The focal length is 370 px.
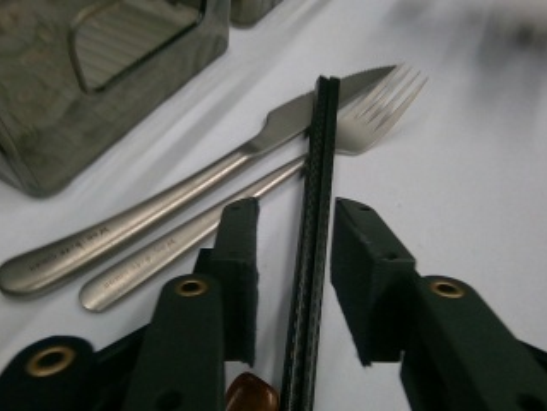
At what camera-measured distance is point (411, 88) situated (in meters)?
0.234

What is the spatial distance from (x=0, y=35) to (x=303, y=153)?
0.128 meters

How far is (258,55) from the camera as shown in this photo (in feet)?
0.774

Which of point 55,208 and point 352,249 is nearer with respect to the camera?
point 352,249

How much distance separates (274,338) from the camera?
0.131 m

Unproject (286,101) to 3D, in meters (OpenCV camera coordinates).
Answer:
(0.007, -0.059, 0.211)

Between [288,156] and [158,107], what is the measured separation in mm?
73

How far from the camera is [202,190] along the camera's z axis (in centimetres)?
16.1

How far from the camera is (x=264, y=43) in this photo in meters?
0.245

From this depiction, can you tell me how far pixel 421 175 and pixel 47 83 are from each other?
0.169m

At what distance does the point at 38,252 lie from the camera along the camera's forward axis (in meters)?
0.132

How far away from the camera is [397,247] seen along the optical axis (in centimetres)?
7.6

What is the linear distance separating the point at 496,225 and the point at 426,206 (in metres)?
0.034

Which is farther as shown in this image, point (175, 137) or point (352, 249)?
point (175, 137)

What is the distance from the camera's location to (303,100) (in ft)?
0.677

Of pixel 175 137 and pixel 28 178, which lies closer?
pixel 28 178

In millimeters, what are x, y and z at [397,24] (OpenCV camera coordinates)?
(95, -138, 285)

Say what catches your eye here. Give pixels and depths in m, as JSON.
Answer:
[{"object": "fork", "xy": [378, 110], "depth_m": 0.214}]
